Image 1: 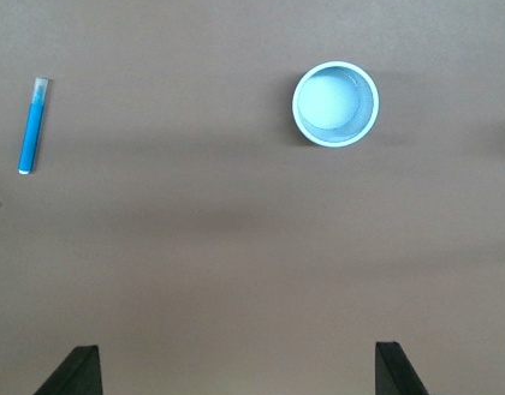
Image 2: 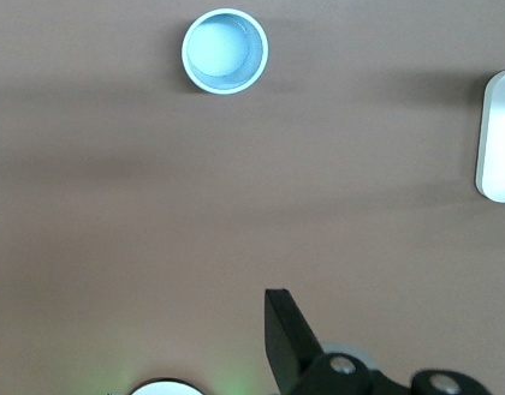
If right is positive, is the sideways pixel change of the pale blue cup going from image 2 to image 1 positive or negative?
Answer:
positive
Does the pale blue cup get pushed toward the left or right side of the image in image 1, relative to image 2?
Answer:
right
